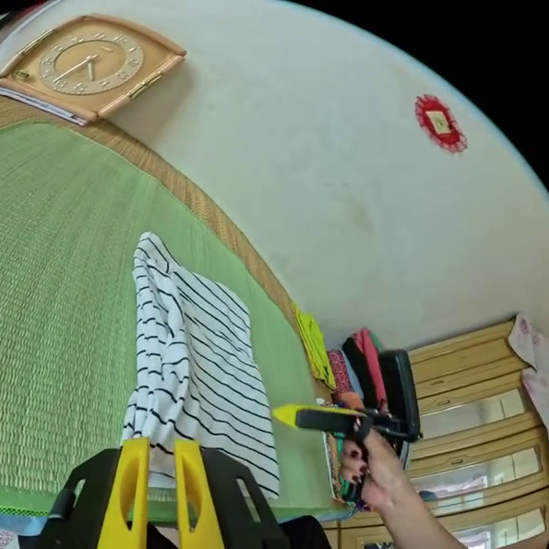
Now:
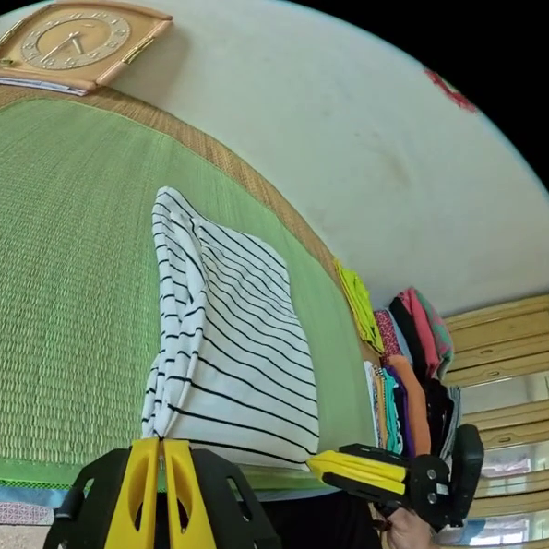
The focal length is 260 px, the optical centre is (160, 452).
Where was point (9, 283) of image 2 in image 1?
[2, 313]
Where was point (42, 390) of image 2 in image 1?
[29, 421]
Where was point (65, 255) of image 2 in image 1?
[53, 291]
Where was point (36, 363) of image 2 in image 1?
[23, 394]
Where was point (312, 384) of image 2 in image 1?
[268, 419]
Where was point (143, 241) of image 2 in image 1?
[124, 284]
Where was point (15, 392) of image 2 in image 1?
[3, 421]
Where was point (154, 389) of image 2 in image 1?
[132, 424]
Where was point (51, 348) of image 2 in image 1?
[37, 381]
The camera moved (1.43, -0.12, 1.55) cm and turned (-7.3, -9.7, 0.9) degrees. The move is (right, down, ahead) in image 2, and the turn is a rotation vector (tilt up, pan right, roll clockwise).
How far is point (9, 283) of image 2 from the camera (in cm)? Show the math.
Match in image 1: (2, 313)
Lens distortion: too large to triangulate
Depth ≈ 14.1 cm
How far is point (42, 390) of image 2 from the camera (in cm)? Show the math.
Match in image 1: (29, 421)
Lens distortion: too large to triangulate
Depth ≈ 14.9 cm
